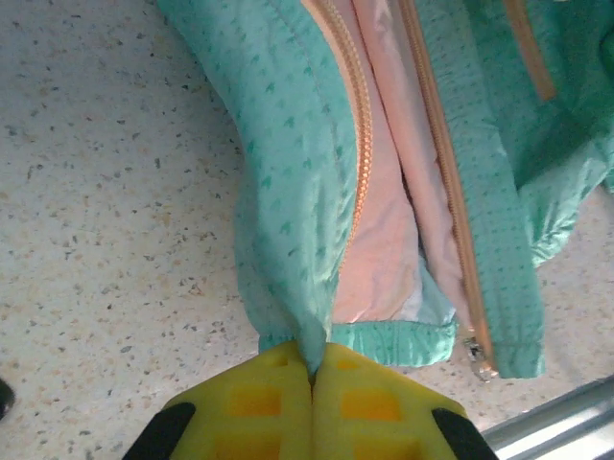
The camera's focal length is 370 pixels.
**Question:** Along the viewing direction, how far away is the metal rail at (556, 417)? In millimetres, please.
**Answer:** 246 mm

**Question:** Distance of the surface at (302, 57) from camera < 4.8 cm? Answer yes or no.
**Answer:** No

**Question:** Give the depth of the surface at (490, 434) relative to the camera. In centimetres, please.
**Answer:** 22.9 cm

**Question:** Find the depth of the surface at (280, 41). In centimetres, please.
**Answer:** 9.8 cm

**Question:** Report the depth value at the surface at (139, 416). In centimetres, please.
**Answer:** 16.4 cm

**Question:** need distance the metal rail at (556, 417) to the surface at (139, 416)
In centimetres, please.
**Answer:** 25.8 cm

